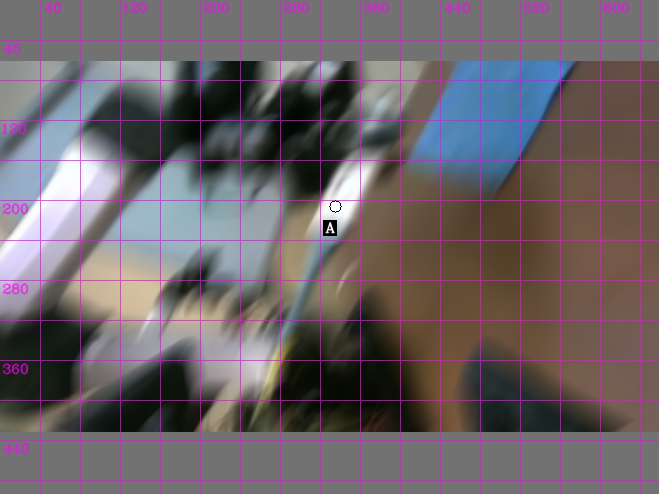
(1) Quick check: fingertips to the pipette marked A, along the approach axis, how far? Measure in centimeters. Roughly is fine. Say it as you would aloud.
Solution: Sixteen centimetres.
